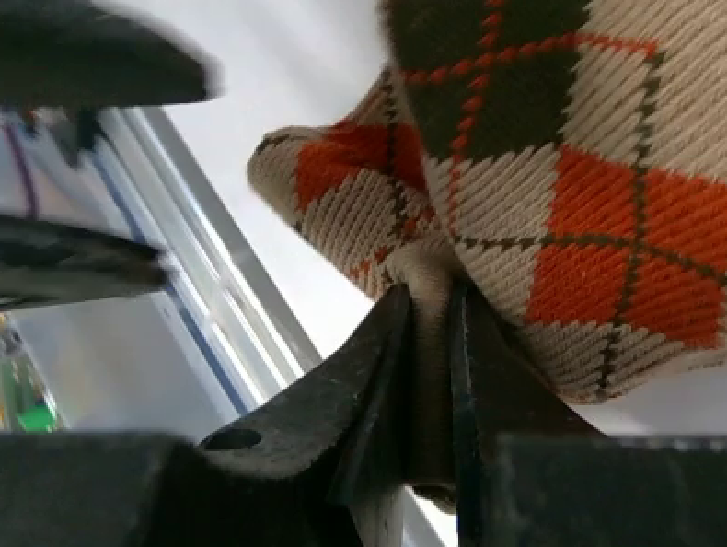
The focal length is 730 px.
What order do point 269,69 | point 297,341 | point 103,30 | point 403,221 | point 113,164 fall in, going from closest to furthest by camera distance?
point 103,30, point 403,221, point 269,69, point 297,341, point 113,164

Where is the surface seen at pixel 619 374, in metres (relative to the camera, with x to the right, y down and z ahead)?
(0.041, 0.016, 0.114)

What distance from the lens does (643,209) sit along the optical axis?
0.315ft

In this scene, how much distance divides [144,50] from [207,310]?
23.2 cm

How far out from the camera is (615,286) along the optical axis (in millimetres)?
105

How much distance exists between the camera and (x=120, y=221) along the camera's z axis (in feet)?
1.164

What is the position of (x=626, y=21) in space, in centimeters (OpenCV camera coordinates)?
(3.4, -3.2, 8.7)

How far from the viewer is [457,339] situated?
0.112 meters

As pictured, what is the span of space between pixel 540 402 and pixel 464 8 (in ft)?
0.185

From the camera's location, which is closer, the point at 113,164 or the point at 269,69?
the point at 269,69

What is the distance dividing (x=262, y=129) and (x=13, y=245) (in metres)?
0.147

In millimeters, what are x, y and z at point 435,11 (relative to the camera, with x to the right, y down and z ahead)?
(11, -39, 105)

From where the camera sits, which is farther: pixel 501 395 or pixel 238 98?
pixel 238 98

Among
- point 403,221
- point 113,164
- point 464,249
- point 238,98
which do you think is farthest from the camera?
point 113,164

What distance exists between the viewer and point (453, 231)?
12.0cm

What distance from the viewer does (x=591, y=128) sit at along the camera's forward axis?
0.097m

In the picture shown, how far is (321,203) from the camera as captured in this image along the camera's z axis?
145 mm

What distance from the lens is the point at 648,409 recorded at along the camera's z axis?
0.461 feet

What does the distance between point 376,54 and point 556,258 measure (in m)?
0.079

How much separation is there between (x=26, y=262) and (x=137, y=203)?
10.30 inches

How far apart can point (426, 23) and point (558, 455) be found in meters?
0.087

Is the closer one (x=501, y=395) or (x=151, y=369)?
(x=501, y=395)

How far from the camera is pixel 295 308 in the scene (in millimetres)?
252
